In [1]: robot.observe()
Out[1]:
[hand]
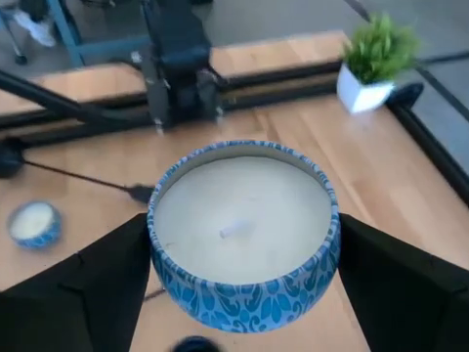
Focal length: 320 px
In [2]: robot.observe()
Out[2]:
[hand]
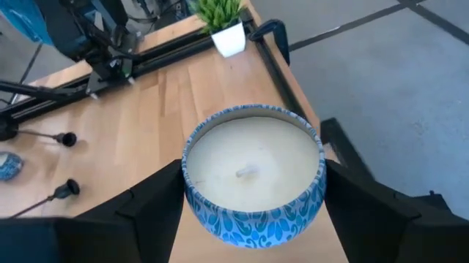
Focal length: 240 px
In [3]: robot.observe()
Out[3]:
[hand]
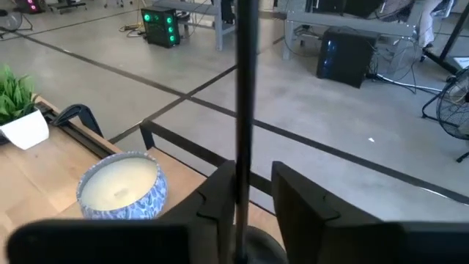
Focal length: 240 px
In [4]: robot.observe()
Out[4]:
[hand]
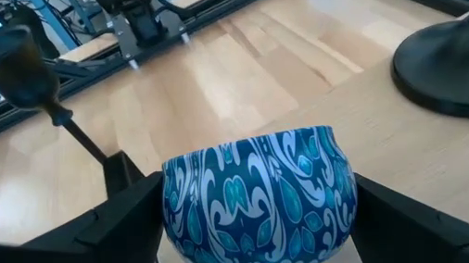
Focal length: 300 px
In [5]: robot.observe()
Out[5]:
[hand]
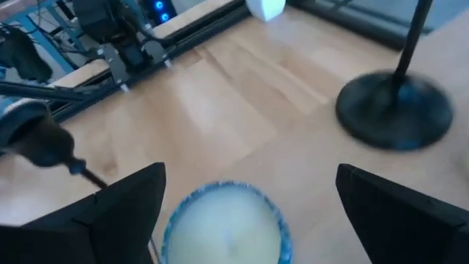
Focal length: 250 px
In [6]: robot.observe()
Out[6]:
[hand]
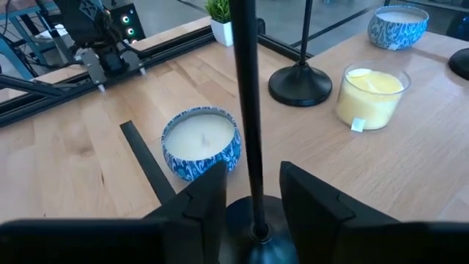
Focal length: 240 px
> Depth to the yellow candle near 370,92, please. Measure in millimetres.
Approximately 188 millimeters
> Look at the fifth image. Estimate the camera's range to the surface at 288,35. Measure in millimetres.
Approximately 511 millimeters
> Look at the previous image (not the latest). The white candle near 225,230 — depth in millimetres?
Approximately 121 millimeters
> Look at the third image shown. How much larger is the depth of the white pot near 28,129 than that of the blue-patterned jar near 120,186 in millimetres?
Approximately 286 millimeters
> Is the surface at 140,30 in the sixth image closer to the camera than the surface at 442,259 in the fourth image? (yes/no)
No
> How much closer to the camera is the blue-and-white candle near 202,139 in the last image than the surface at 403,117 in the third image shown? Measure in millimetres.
1746 millimeters
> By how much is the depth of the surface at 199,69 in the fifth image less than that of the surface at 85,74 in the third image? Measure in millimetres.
2222 millimeters
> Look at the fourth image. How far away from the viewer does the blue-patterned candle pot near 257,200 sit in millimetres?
Approximately 75 millimeters
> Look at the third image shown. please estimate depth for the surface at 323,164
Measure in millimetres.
Approximately 1557 millimeters
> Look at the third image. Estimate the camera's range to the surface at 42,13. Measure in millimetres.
Approximately 5329 millimeters
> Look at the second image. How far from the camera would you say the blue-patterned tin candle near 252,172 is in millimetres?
Approximately 97 millimeters
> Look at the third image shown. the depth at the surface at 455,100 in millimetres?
Approximately 1664 millimeters
